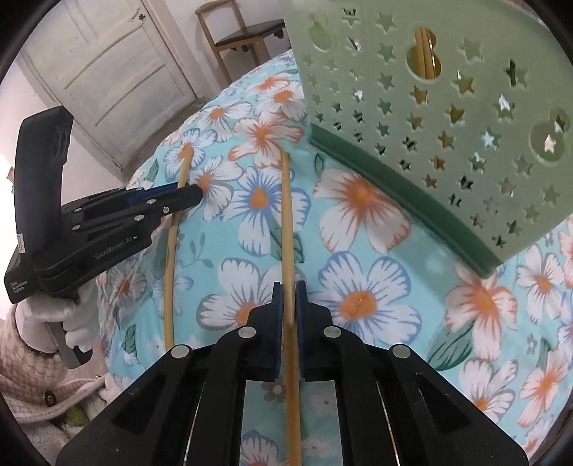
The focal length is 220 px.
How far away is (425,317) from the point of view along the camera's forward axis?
0.100m

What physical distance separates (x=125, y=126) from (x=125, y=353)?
162.4 centimetres

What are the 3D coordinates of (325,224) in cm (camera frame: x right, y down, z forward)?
(2.0, -0.7, 13.5)

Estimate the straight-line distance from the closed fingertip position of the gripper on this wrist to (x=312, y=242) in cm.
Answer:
3.4

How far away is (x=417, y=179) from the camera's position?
114 mm

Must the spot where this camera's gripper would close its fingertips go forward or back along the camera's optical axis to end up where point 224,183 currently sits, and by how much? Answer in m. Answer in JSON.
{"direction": "forward", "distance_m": 0.039}

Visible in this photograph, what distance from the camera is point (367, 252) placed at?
123 mm

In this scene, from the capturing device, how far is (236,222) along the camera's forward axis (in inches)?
5.94

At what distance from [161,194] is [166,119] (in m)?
1.644

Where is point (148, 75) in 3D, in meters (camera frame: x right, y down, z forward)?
(-0.977, -1.080, 0.941)

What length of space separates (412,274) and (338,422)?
0.094 meters

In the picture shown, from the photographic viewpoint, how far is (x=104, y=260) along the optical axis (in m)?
0.093

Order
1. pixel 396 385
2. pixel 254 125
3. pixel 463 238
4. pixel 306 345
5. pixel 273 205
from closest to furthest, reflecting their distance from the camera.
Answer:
1. pixel 396 385
2. pixel 306 345
3. pixel 463 238
4. pixel 273 205
5. pixel 254 125

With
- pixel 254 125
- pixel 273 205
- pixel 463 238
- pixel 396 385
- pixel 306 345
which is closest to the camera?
pixel 396 385

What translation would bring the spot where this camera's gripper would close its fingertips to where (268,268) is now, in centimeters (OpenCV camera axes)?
(-1.6, -1.7, 0.2)

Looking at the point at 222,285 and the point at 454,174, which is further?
the point at 222,285

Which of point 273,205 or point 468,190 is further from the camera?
point 273,205

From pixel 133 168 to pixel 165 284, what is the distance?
4.909 ft

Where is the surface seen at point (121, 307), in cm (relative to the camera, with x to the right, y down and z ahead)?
(-15.6, 6.6, 14.8)

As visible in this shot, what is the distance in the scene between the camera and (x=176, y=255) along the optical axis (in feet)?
0.500

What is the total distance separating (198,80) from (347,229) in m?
1.643

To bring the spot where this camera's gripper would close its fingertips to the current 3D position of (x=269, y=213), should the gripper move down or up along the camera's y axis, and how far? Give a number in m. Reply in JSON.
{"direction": "up", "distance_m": 0.051}

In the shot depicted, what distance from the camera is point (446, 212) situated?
10.8 centimetres

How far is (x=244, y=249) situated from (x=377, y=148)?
108 mm

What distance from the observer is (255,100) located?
200 millimetres

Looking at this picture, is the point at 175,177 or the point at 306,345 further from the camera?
the point at 175,177

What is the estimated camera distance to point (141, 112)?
1.093 metres
